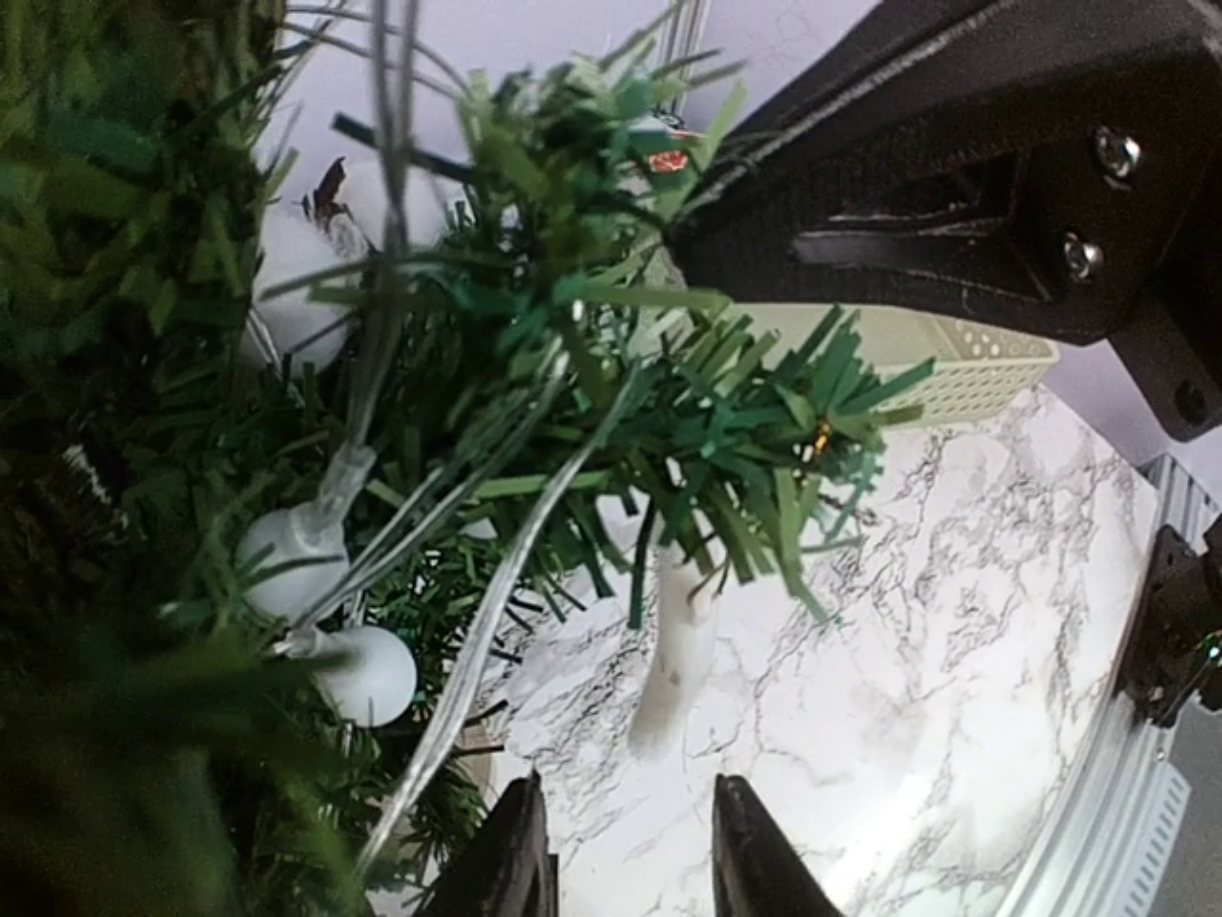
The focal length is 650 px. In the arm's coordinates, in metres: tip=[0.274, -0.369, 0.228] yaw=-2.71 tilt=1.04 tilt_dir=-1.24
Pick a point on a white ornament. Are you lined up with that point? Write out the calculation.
White ornament: at (294, 256)
Spot straight below the gripper: (554, 843)
Error right in the picture ≈ -0.070 m
Error up in the picture ≈ 0.087 m
Picture right, in the arm's axes = (cos(yaw), sin(yaw)) = (cos(-2.71), sin(-2.71)) = (-0.908, -0.418)
Picture up, in the arm's axes = (-sin(yaw), cos(yaw)) = (0.418, -0.908)
Move = error right · picture right + error up · picture up = -0.070 · (-0.908, -0.418) + 0.087 · (0.418, -0.908) = (0.100, -0.050) m
New position = tip + move = (0.274, -0.369) + (0.100, -0.050) = (0.374, -0.419) m
Length of the move = √(0.100² + (-0.050)²) = 0.112 m
Lined up (within 0.02 m)? 0.112 ≥ 0.02, so no
